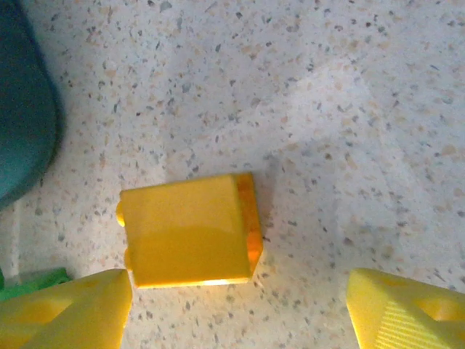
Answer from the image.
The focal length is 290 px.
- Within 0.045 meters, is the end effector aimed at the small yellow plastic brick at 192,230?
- yes
